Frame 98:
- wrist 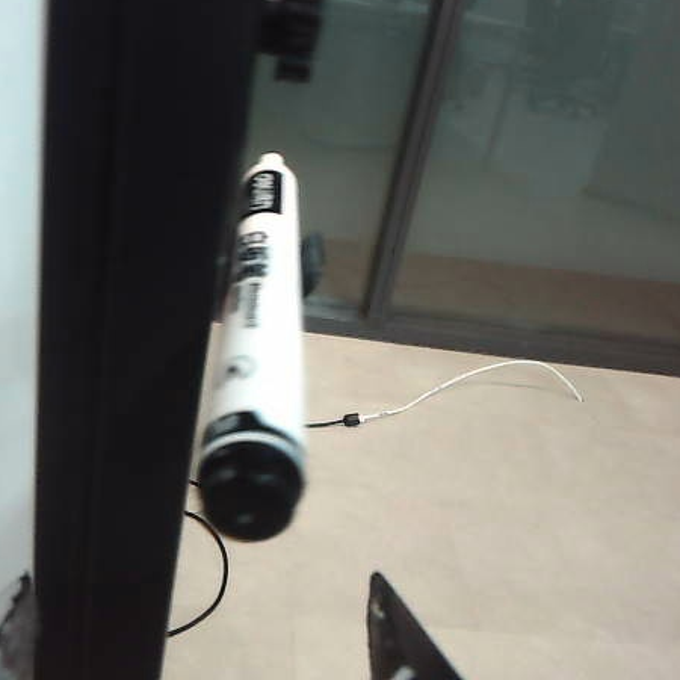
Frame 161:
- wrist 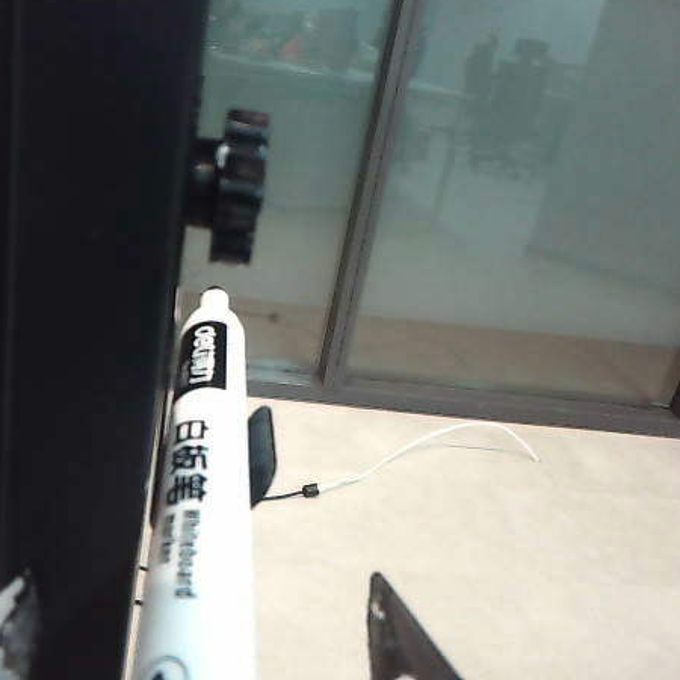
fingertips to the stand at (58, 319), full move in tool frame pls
left 19 mm, up 34 mm and forward 14 mm
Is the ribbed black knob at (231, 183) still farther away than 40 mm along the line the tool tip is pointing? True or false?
false
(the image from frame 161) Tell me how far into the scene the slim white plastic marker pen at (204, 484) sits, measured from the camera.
~101 mm
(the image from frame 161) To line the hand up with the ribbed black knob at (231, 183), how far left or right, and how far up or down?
right 3 mm and up 50 mm
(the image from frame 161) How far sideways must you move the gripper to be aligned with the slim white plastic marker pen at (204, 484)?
left 1 mm
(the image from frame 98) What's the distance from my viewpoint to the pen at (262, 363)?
~101 mm
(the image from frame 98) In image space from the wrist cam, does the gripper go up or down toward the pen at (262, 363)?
up
